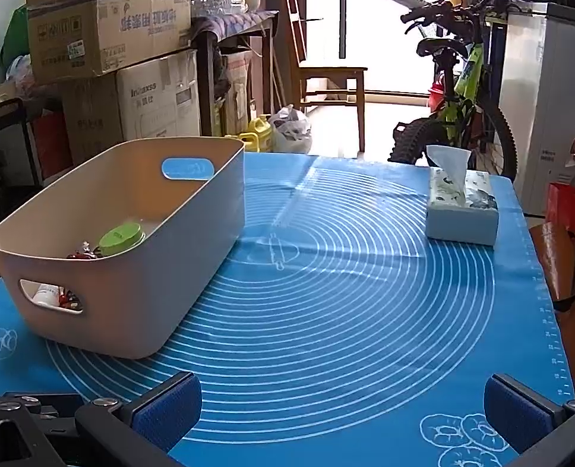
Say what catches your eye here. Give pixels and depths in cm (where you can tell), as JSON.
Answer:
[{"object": "beige plastic bin", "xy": [192, 268], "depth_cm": 43.2}, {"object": "green-lidded jar", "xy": [122, 239]}, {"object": "bicycle", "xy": [459, 96], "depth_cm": 111.8}, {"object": "tissue box", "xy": [462, 209], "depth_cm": 52.1}, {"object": "blue mat", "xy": [352, 310], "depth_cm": 44.0}]

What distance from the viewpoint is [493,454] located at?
275mm

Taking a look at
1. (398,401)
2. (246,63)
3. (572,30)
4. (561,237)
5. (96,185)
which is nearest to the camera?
(398,401)

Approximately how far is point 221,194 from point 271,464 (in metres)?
0.288

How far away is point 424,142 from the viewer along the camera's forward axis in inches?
37.02

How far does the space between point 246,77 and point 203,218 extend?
1.629 m

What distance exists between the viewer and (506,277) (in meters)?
0.471

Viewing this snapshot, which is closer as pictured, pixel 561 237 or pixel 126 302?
pixel 126 302

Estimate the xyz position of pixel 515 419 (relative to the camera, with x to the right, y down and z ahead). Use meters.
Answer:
(0.061, 0.050, 0.101)

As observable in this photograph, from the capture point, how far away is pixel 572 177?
1.227 m

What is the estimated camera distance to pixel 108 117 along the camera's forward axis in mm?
1162

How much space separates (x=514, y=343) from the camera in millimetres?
376

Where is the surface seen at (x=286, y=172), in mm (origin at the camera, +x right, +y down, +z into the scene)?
(-3, -107, 782)

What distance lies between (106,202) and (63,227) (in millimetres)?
87

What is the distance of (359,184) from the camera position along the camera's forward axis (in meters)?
0.723

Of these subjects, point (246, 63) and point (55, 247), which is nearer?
point (55, 247)

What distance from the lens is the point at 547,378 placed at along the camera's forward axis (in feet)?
1.093

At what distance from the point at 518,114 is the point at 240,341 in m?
1.676
